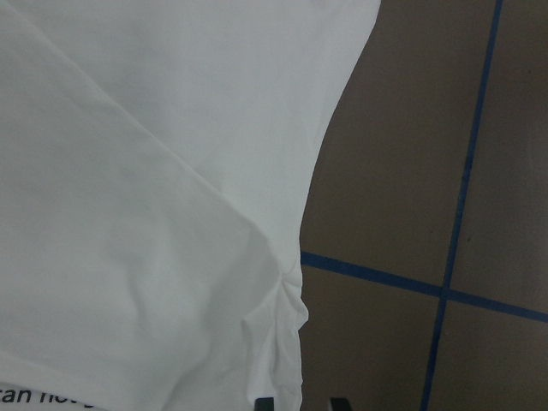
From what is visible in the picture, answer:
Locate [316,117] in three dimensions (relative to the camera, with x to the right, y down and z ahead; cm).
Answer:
(3.2, -6.8, 30.2)

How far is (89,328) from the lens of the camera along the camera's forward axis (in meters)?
0.226

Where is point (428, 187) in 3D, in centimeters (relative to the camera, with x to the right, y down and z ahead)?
(14.0, -1.9, 36.3)

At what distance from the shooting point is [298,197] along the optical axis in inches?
11.61

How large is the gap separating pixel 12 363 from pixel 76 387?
0.117 ft

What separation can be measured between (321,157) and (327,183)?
0.021 metres

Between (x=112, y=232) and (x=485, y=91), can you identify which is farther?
(x=485, y=91)

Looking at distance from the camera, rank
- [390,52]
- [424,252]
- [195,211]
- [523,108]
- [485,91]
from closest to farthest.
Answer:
1. [195,211]
2. [390,52]
3. [424,252]
4. [485,91]
5. [523,108]

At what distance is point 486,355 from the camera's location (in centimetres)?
40.8

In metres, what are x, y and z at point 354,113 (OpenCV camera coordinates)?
(0.064, -0.076, 0.319)

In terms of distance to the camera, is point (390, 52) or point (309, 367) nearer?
point (309, 367)

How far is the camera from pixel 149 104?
242mm

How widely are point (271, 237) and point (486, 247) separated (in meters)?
0.254

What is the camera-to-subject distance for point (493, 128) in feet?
1.341

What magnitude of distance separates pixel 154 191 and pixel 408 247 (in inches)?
8.80

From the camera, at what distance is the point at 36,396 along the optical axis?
0.701ft

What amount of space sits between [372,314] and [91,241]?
0.225m

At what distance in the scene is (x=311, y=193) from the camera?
30.1 cm

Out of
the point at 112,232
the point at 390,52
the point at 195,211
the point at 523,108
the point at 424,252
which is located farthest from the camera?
the point at 523,108

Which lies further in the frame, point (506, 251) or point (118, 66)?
point (506, 251)

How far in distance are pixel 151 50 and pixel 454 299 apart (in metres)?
0.339

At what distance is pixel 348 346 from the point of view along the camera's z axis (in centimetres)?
31.9

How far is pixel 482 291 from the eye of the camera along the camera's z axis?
0.404m
